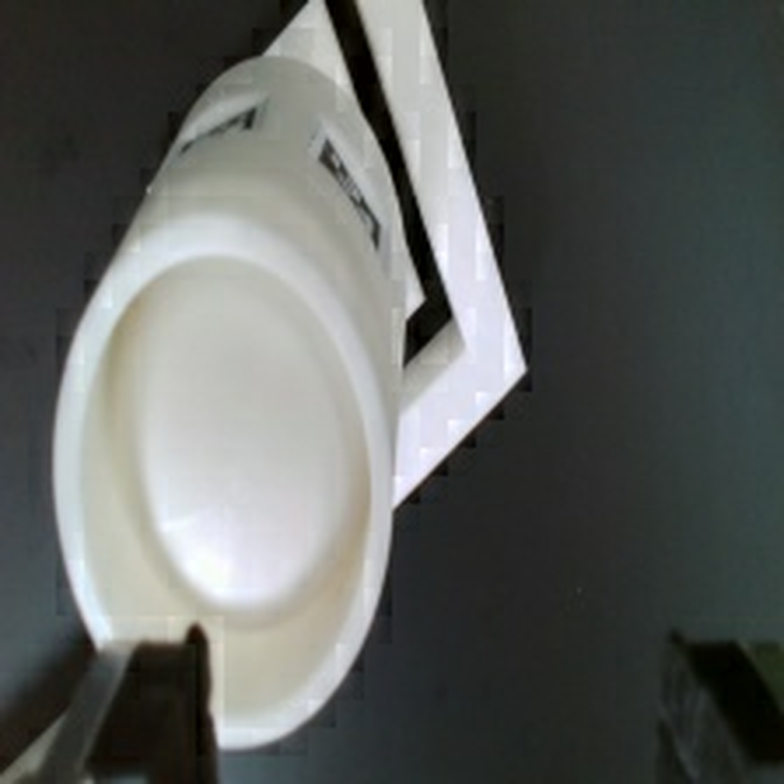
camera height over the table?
25.2cm.
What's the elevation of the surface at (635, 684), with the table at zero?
0.0cm.
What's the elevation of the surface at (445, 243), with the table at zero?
2.8cm.
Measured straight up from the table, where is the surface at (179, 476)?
14.3cm.
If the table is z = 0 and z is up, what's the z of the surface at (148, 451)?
14.3cm.
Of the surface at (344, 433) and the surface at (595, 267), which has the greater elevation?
The surface at (344, 433).
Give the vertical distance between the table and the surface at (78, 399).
15.7cm.
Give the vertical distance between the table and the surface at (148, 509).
14.4cm.
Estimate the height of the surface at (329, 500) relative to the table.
14.3cm.
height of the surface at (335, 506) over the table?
14.3cm.
